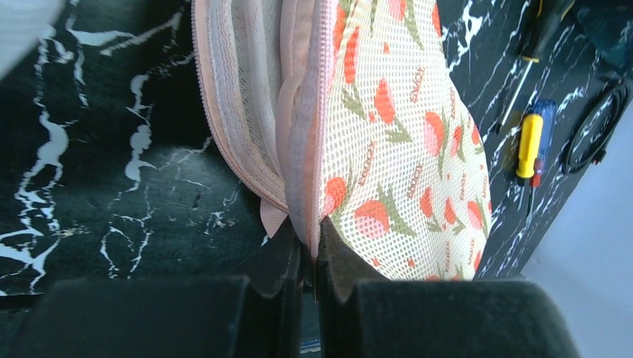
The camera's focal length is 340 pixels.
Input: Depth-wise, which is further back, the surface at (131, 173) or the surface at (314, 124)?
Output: surface at (131, 173)
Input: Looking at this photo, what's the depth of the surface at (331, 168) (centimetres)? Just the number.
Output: 13.7
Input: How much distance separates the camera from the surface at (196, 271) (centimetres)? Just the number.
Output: 21.1
